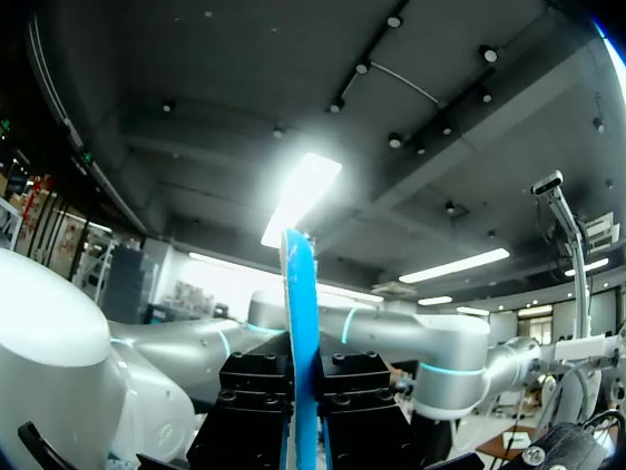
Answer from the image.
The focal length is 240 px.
please estimate depth for point [165, 80]
[feet] Just the number. Answer: 5.2
Which of point [235, 149] or point [245, 260] is the shorter distance from the camera? Answer: point [235, 149]
Estimate the distance from the camera to point [385, 234]. [feet] Just the number. Answer: 11.1
in the picture how much farther away point [246, 266] is than point [345, 121]
[feet] Just the number. Answer: 8.9
Is point [206, 304] less than 5.7 ft out from the lens? (Y/N) Answer: N
Estimate the distance that separates point [206, 304] and point [345, 121]. [feet] Just the number. Answer: 13.6
